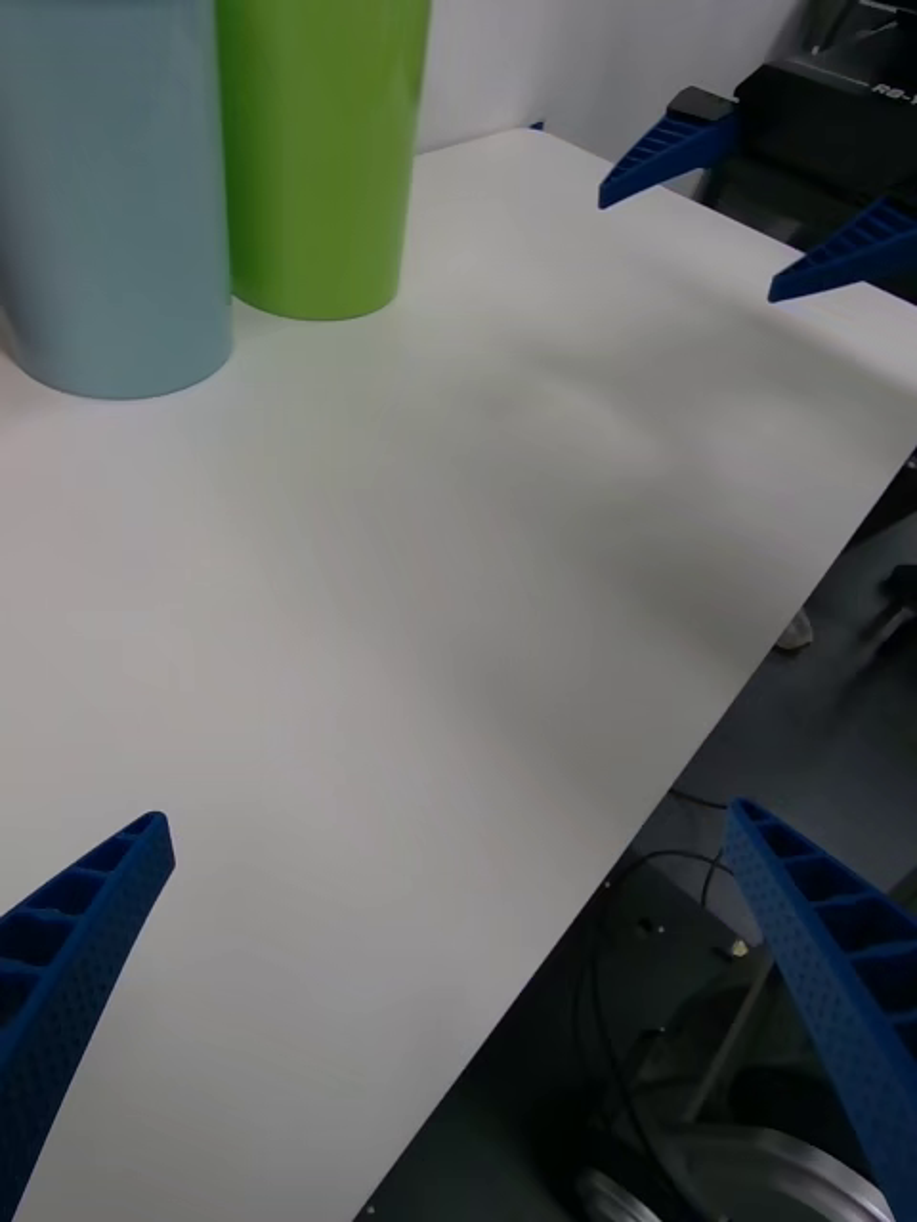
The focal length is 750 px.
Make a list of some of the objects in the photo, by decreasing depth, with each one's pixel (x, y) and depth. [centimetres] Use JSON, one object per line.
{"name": "green cup", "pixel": [321, 98], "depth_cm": 46.8}
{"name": "light blue cup", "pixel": [115, 268], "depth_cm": 42.9}

